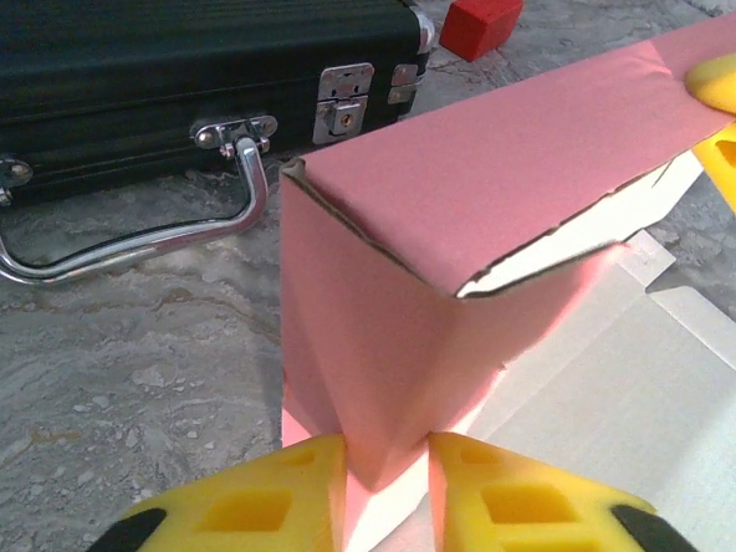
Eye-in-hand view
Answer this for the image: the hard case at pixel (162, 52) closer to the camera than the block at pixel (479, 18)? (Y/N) Y
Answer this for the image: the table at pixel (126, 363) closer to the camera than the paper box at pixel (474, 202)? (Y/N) N
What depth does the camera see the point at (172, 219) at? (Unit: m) The depth is 0.210 metres.
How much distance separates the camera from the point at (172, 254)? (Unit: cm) Estimated at 20.0 centimetres.
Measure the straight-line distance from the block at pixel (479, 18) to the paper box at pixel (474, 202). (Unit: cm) They're about 30.3 centimetres apart.
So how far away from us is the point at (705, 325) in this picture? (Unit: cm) That's 23.5 centimetres.
